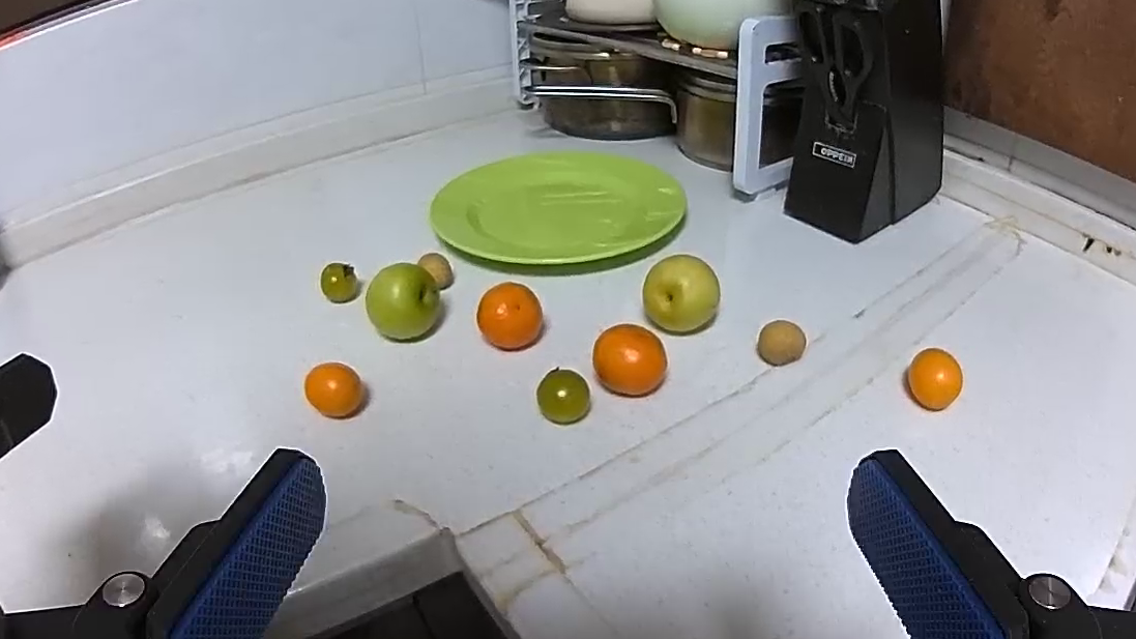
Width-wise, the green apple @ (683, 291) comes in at 0.049 m.
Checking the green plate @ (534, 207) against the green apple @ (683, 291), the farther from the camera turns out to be the green plate.
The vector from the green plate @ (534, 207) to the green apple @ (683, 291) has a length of 0.223 m.
